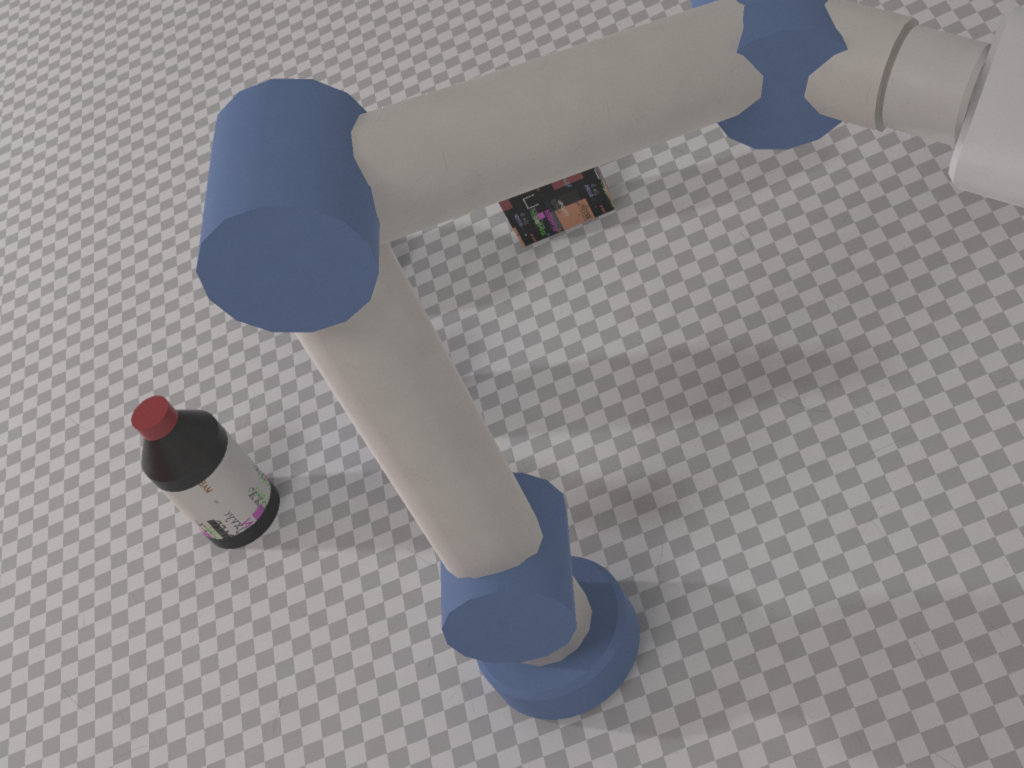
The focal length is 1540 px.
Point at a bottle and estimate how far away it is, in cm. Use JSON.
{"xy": [205, 473], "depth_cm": 110.0}
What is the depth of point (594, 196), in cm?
121.6
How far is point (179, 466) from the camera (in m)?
1.092
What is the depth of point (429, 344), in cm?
75.9
